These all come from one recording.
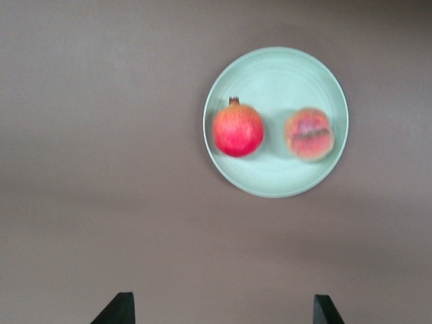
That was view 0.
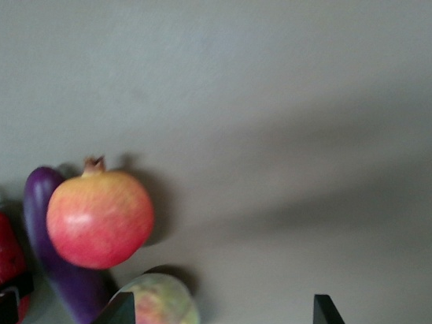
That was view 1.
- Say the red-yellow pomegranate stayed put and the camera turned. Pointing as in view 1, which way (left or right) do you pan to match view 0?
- left
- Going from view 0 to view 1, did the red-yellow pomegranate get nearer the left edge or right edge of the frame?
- left edge
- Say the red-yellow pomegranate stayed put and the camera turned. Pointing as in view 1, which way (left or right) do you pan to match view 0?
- left
